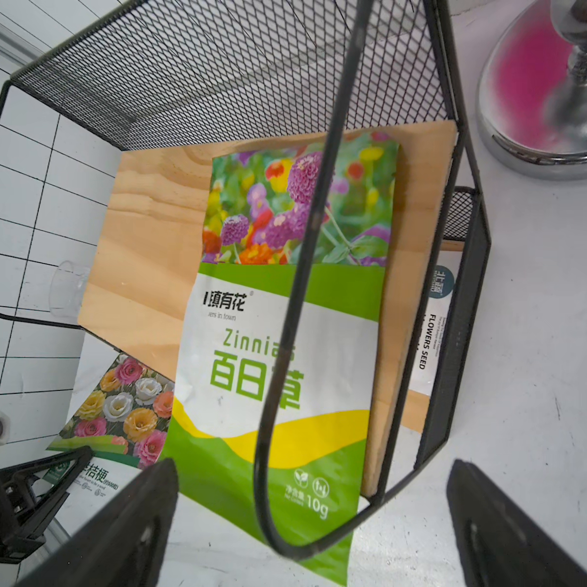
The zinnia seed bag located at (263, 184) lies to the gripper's left.
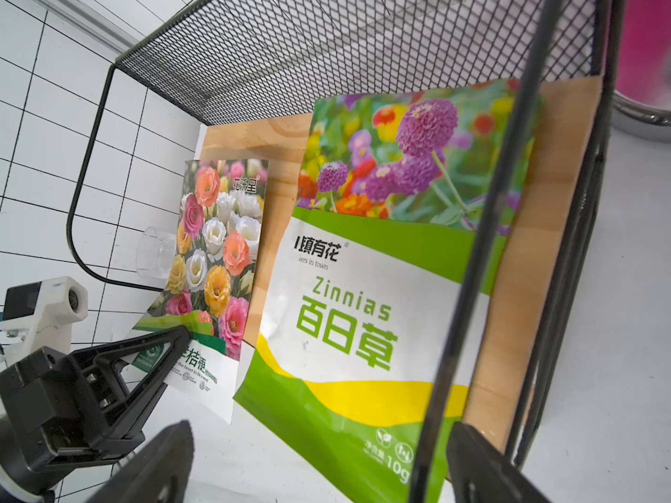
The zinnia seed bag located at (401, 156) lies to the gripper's right.
